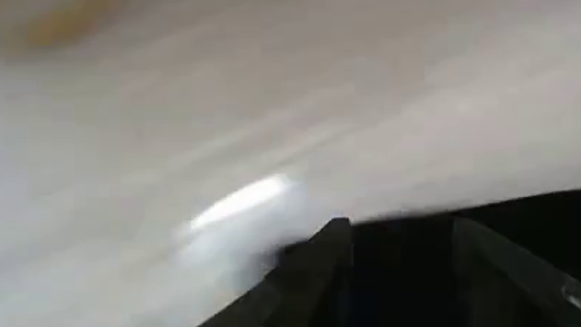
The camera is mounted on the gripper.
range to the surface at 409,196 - 21.6cm
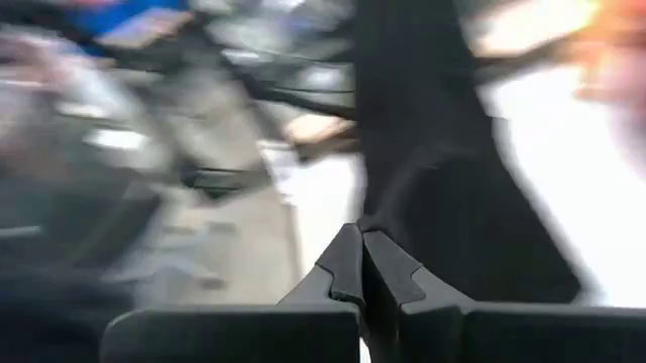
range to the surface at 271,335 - 3.4cm
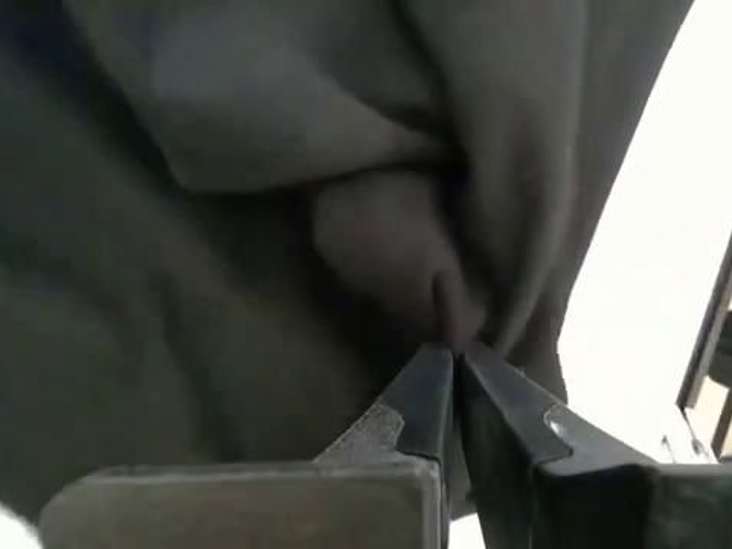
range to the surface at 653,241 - 20.0cm
